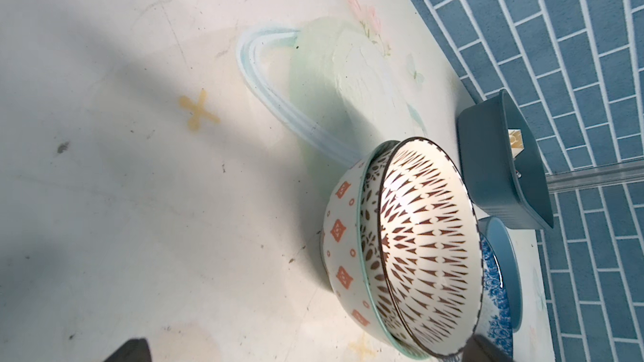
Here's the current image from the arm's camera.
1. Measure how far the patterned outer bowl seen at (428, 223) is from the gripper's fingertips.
163 millimeters, roughly.
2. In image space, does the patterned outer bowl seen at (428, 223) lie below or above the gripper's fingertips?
The patterned outer bowl seen at (428, 223) appears above the gripper's fingertips in the picture.
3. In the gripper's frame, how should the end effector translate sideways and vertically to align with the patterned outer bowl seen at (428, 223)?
Shift 89 millimeters right and 56 millimeters down.
